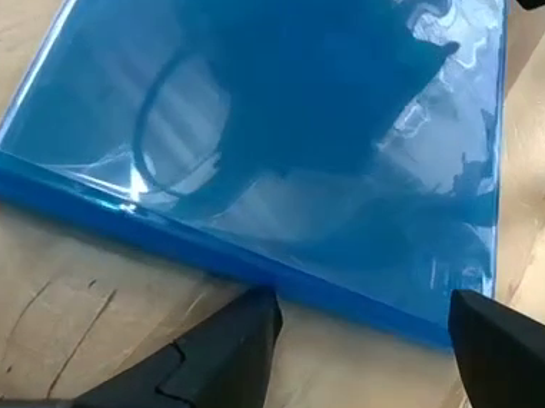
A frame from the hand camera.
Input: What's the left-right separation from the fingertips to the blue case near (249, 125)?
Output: Laterally, the blue case near (249, 125) lies away from the gripper tips by 0.028 meters left.
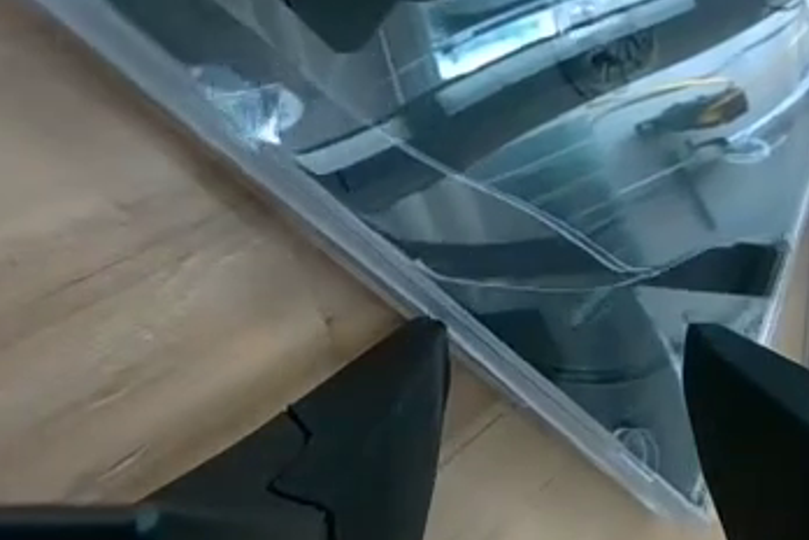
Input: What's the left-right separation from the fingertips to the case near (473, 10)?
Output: Laterally, the case near (473, 10) lies away from the gripper tips by 0.015 meters left.
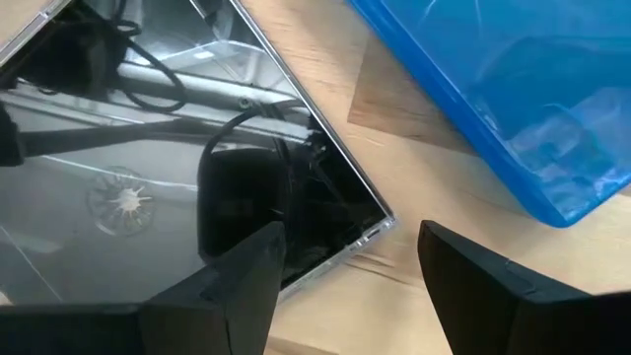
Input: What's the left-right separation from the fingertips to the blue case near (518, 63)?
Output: Laterally, the blue case near (518, 63) lies away from the gripper tips by 0.048 meters right.
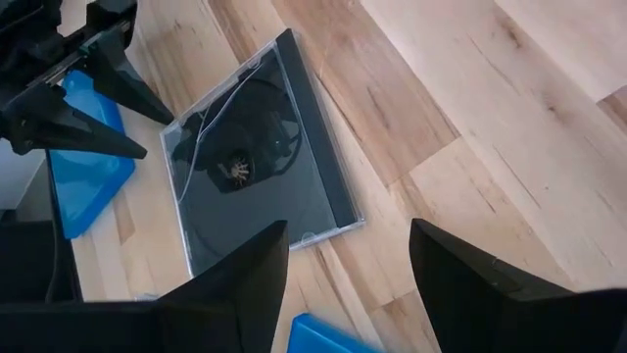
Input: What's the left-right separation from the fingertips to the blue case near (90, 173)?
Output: Laterally, the blue case near (90, 173) lies away from the gripper tips by 0.245 meters left.
